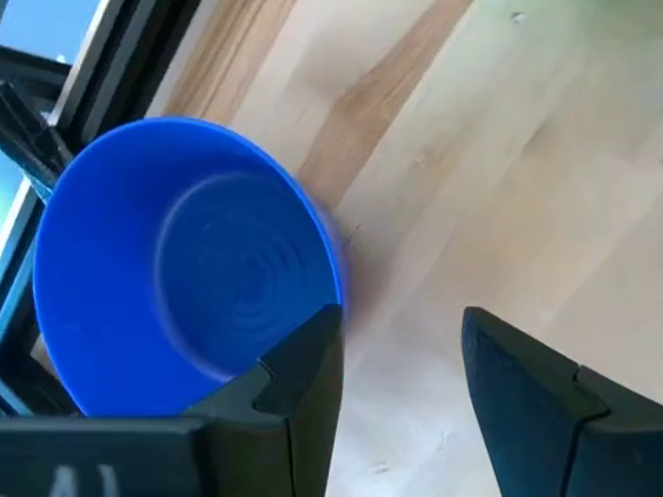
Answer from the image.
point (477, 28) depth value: 152 mm
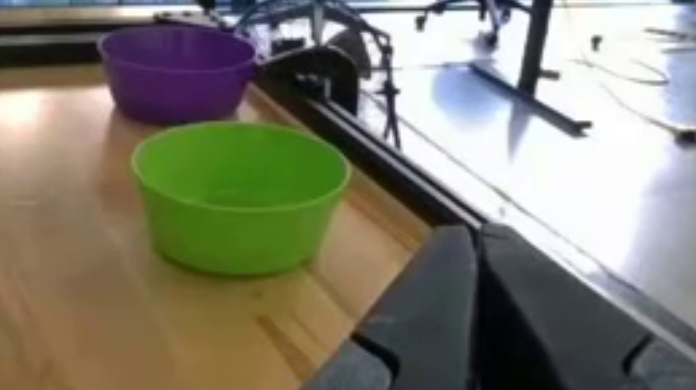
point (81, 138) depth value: 607 mm
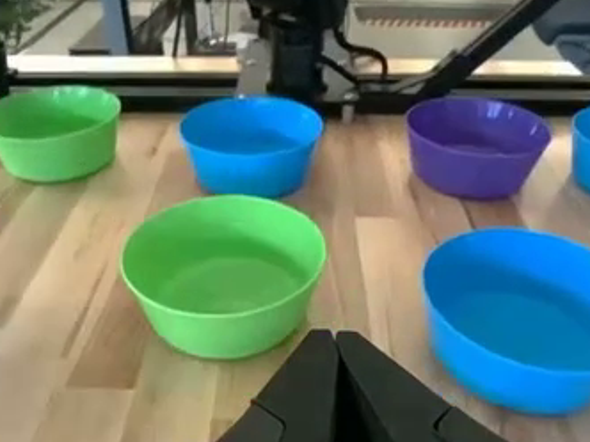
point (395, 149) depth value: 559 mm
